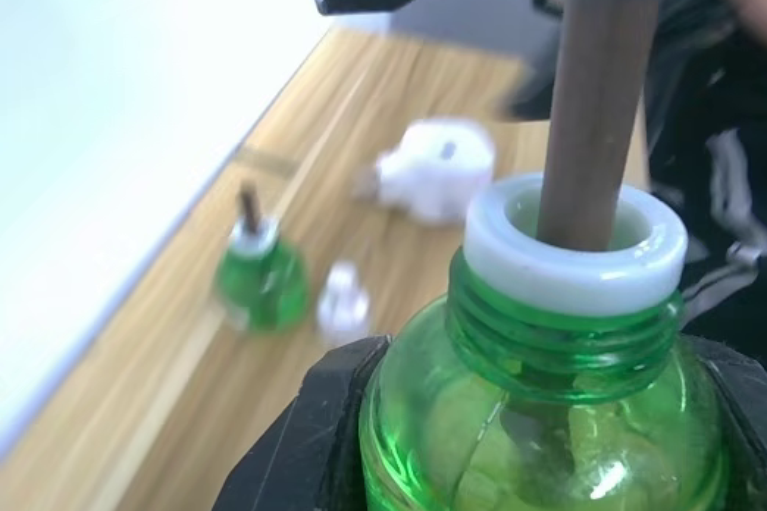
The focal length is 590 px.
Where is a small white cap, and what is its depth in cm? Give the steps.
Pixel: (343, 297)
Endpoints: (318, 305), (369, 301)
Apparent span = √((369 - 318)² + (305 - 301)²) = 51 px
Real span ≈ 2.5 cm
Depth = focal length × real span / apparent span = 590 × 2.5 / 51 = 28.9 cm
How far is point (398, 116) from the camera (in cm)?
44.7
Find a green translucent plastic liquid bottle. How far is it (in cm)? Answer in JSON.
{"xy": [544, 498], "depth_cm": 6.1}
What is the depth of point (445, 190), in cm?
34.7
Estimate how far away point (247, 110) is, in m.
0.402
